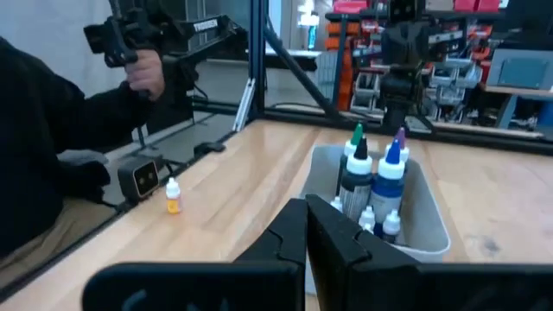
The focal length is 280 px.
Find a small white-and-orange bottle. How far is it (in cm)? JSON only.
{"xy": [171, 188], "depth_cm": 35.9}
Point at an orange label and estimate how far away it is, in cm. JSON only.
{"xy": [174, 208], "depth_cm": 36.7}
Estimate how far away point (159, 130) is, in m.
2.842
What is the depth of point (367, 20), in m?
2.248
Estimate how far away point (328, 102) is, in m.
0.701
